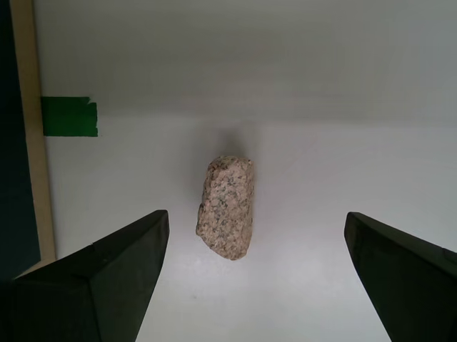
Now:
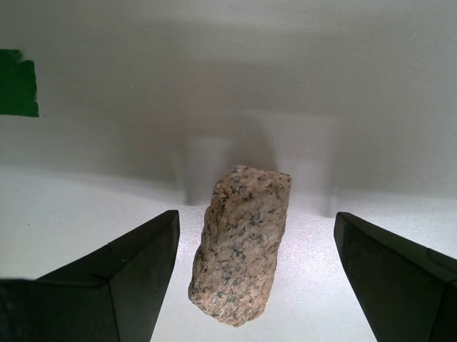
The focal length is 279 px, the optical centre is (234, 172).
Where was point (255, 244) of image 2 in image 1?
[232, 197]
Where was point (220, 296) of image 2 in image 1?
[214, 231]
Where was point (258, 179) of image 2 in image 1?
[231, 159]
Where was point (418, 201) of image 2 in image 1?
[340, 175]
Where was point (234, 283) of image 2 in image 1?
[222, 223]
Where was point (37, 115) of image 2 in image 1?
[96, 135]
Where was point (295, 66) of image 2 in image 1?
[253, 97]
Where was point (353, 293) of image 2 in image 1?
[307, 243]
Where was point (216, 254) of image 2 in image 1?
[209, 201]
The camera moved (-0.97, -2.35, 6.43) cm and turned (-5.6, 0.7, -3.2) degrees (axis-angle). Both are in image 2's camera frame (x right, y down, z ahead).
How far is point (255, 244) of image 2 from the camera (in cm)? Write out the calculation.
In image 1: (232, 197)
Lens distortion: small
Corrected for the turn = (232, 197) rotated by (5.6, -0.7, 3.2) degrees = (228, 169)
Parallax in y = 169 - 244 = -75 px
Pixels from centre = 169 - 172 = -3 px
Depth = (focal length * move down - pixels from centre * move ahead) / parallax = (279 * (-2.35) - (-3) * 6.43) / (-75) = (-655.65 - (-19.29)) / (-75) = -636.36 / (-75) = 8.5 cm
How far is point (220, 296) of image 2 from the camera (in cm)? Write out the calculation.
In image 1: (214, 231)
Lens distortion: small
Corrected for the turn = (214, 231) rotated by (5.6, -0.7, 3.2) degrees = (208, 202)
Parallax in y = 202 - 296 = -94 px
Pixels from centre = 202 - 172 = 30 px
Depth = (focal length * move down - pixels from centre * move ahead) / parallax = (279 * (-2.35) - 30 * 6.43) / (-94) = (-655.65 - 192.9) / (-94) = -848.55 / (-94) = 9.0 cm
